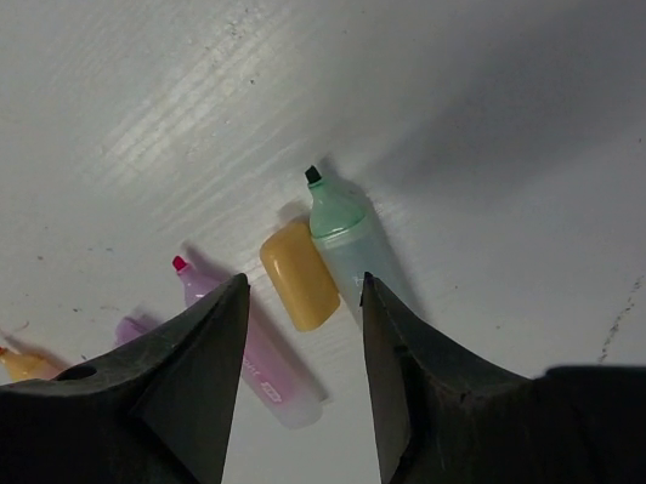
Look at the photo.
The picture puts point x=205, y=164 at a depth of 191 mm.
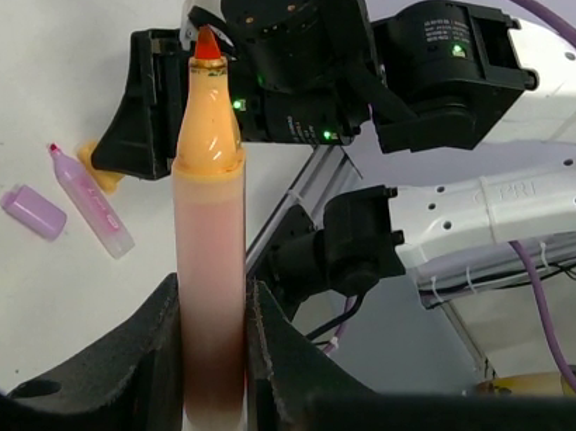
The picture puts point x=277, y=374 at a depth of 83 mm.
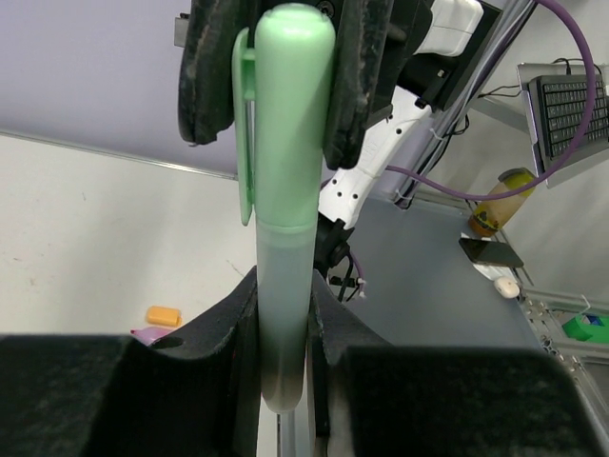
The picture puts point x=262, y=357 at a depth of 110 mm.
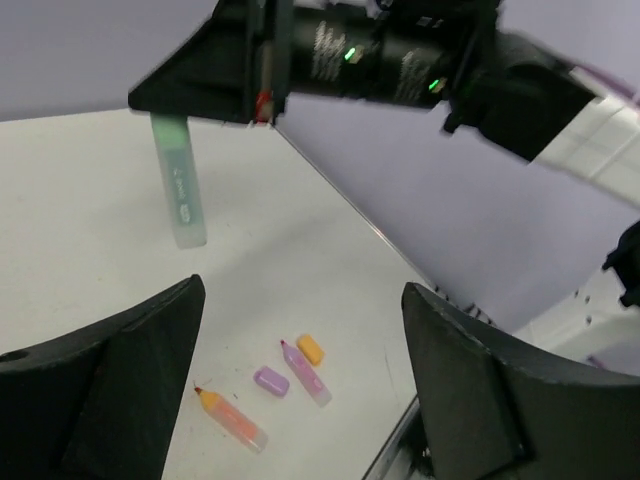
The picture puts point x=346, y=18 at a depth of 236 mm.
